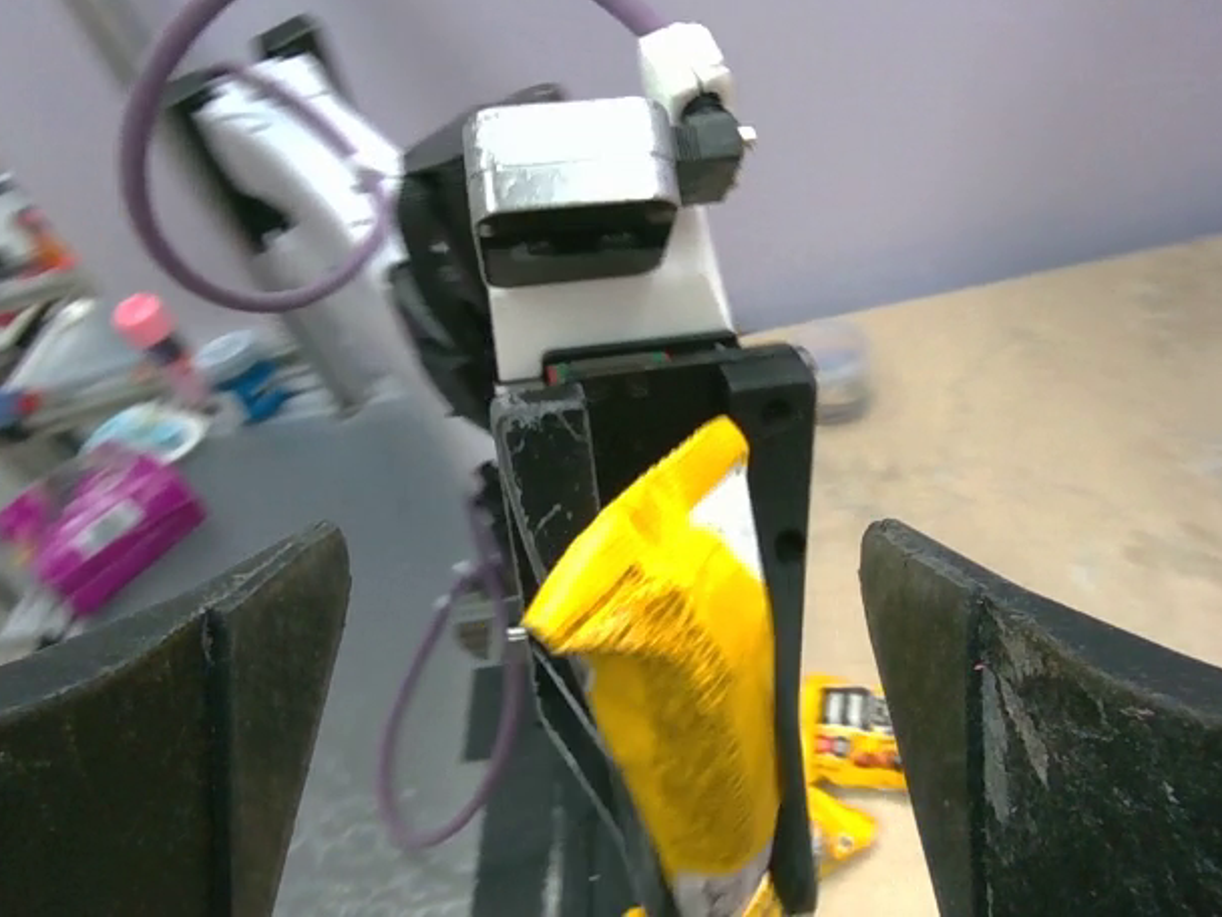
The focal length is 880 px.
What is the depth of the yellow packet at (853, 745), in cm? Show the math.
True size ≈ 5.5 cm
Endpoints: (853, 684), (853, 787)
Size in pixels = 787 − 684 = 103 px
Depth = focal length × true size ÷ size in pixels = 880 × 5.5 ÷ 103 = 47.0 cm
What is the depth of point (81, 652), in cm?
8.9
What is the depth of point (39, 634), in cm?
71.3
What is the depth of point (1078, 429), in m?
0.59
